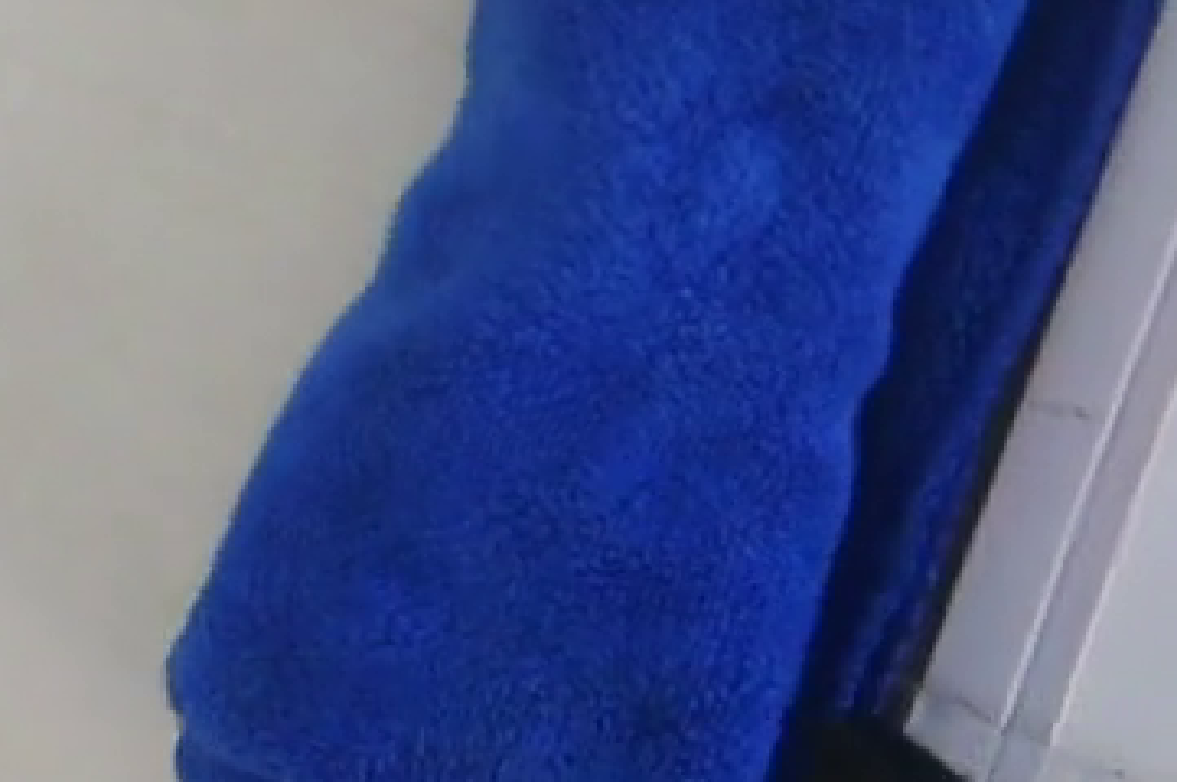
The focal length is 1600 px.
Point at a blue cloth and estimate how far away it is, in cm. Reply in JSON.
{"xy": [699, 304], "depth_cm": 16.1}
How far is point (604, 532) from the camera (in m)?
0.164
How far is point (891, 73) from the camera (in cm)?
16.1
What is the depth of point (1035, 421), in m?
0.174
